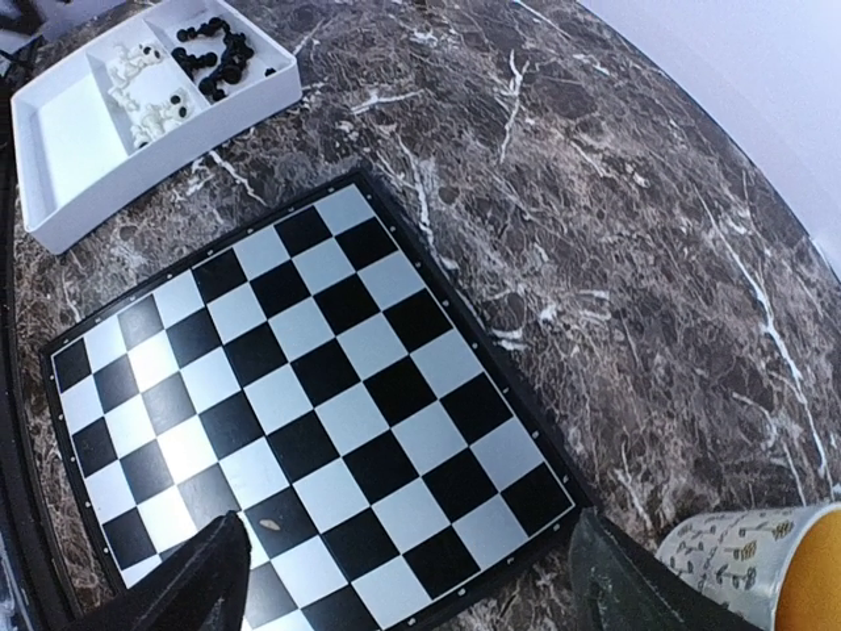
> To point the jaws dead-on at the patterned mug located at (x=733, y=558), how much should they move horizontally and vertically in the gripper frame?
15.6 cm to the right; 8.4 cm down
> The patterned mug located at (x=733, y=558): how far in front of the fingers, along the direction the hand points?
2.9 cm
